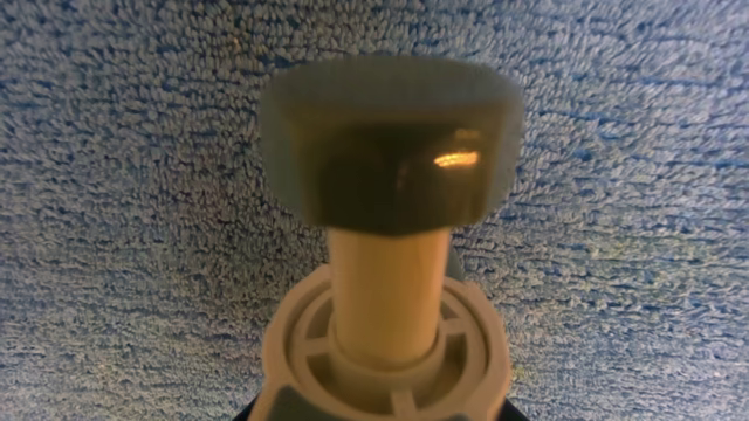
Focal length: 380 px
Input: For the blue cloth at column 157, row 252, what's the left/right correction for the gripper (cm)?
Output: 5.8 left
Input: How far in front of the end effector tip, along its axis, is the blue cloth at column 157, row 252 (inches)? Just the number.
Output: 0.5
